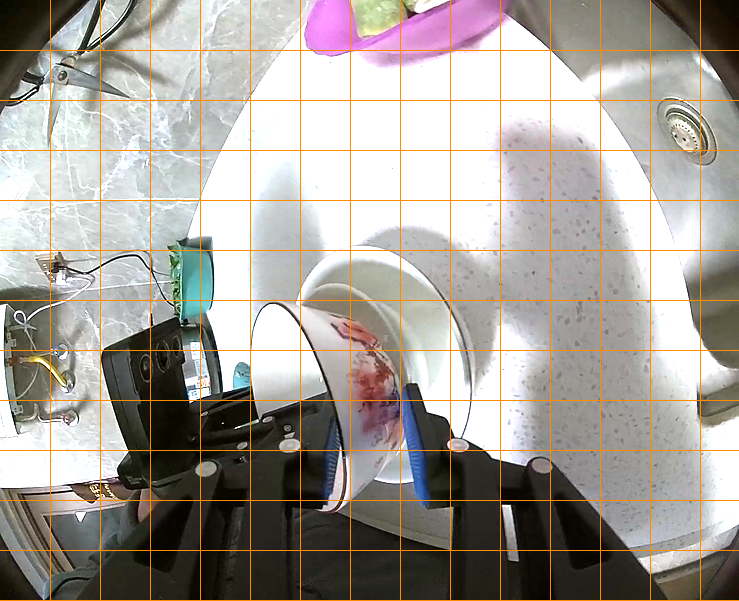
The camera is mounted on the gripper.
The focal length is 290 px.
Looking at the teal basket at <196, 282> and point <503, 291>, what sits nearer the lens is point <503, 291>.
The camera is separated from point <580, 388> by 0.12 m.
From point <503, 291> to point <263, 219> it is 0.31 m.
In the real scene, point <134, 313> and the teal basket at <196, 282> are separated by 0.31 m, point to point.
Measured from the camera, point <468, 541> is 0.04 m away.
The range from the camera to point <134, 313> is 0.58 m.
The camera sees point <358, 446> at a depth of 0.10 m.
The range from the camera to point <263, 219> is 0.34 m.
